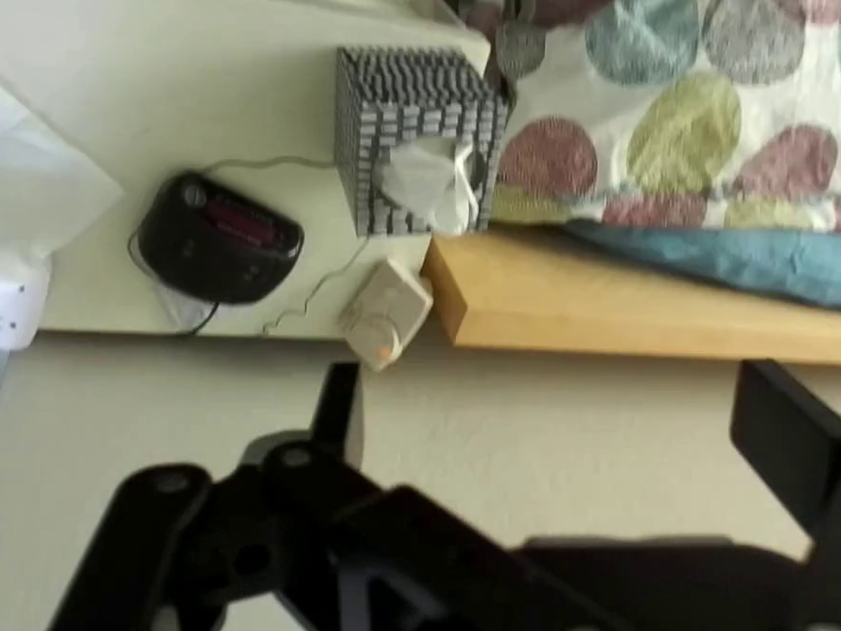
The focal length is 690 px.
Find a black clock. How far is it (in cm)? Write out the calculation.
Position in the image: (219, 239)
Edge pixels: (148, 210), (283, 280)
Apparent size = √((283 - 148)² + (280 - 210)²) = 152 px
Actual size ≈ 13.9 cm
Distance = focal length × actual size / apparent size = 690 × 13.9 / 152 = 63.1 cm
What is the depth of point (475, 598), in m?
0.078
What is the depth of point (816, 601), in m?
0.074
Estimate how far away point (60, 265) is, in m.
0.668
